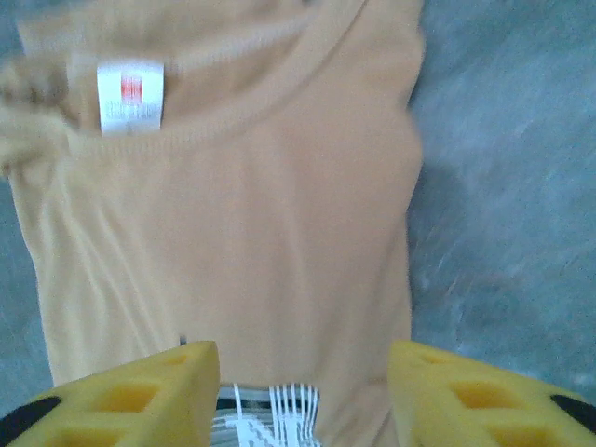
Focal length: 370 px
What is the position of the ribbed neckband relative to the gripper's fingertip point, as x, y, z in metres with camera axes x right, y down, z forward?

[0.015, -0.124, 0.062]

